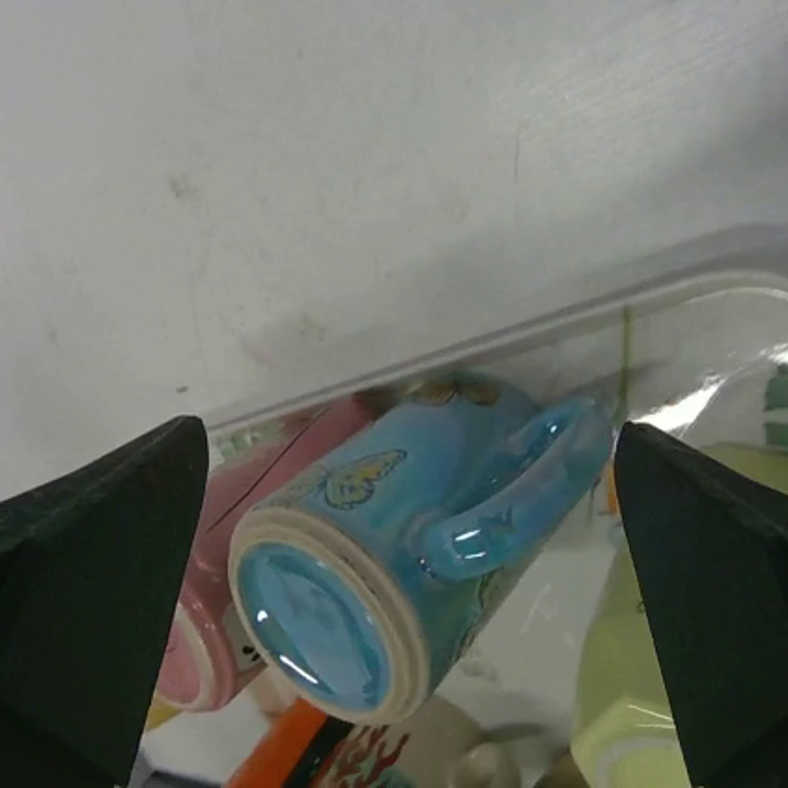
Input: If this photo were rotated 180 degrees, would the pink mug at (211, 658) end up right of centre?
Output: yes
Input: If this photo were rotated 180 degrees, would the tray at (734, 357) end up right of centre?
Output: no
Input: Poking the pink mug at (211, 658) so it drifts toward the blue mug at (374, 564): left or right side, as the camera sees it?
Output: left
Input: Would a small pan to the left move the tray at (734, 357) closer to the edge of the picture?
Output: yes
